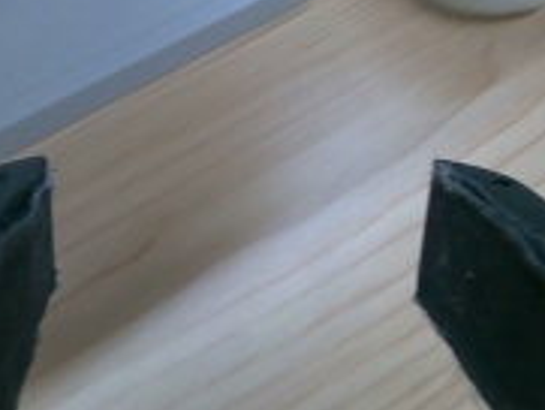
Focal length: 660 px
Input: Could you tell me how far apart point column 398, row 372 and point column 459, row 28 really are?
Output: 0.127 m.
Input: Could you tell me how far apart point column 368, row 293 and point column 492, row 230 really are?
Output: 0.096 m.
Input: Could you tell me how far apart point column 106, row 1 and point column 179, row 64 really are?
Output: 0.035 m.
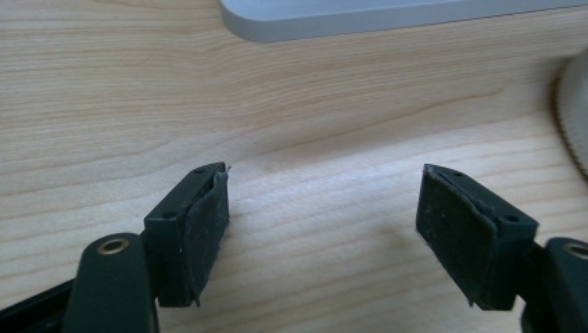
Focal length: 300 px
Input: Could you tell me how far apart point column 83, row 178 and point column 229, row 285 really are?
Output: 0.069 m.
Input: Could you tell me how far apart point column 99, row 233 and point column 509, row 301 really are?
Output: 0.123 m.
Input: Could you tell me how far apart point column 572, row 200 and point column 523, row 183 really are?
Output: 0.019 m.
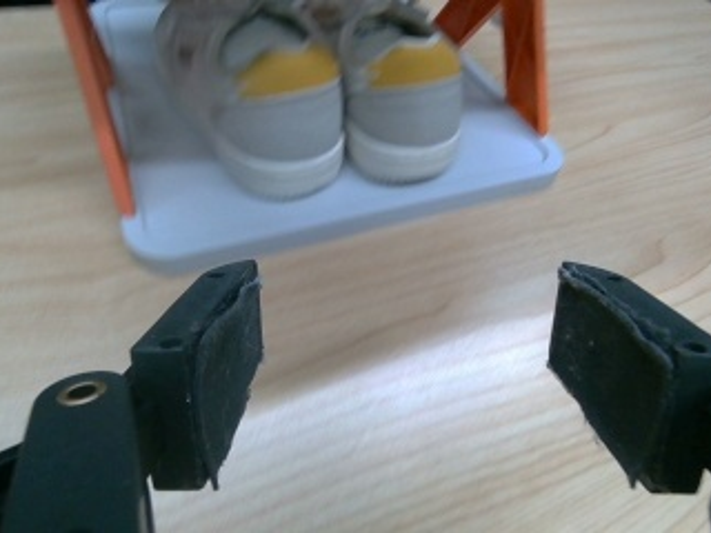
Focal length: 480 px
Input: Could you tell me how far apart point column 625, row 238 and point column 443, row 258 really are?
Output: 0.106 m.
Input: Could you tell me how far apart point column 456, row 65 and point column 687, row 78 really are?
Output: 0.280 m.
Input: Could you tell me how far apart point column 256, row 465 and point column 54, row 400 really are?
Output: 0.122 m.
